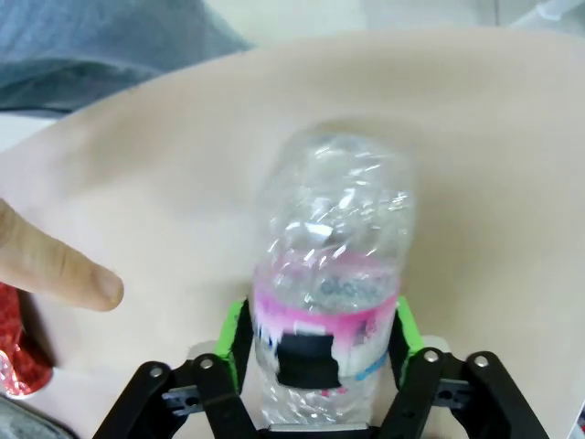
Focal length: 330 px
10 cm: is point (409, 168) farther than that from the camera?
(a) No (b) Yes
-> (b)
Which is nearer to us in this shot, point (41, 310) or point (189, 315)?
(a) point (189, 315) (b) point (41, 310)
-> (a)
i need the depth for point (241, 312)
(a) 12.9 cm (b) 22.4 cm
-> (a)
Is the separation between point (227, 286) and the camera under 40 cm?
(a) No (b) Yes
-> (b)
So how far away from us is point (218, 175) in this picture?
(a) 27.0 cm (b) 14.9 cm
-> (b)
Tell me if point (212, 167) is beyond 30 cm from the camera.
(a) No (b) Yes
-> (a)
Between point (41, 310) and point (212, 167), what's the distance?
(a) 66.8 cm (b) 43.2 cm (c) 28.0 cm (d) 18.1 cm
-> (d)
